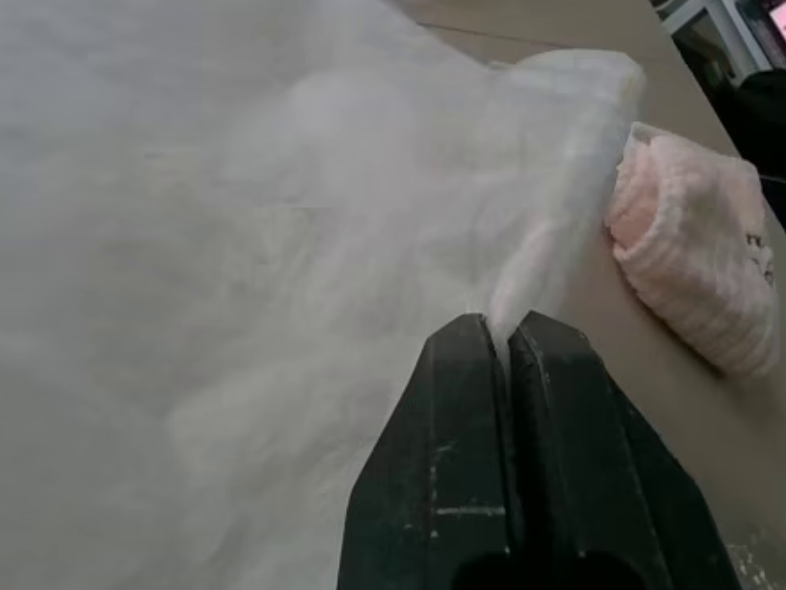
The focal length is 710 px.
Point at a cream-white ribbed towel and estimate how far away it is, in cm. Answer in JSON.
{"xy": [686, 211], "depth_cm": 35.8}
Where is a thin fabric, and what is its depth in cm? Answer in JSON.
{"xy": [183, 193], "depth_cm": 14.0}
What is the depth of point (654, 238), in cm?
35.2
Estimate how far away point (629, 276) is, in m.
0.363
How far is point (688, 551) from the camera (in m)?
0.058
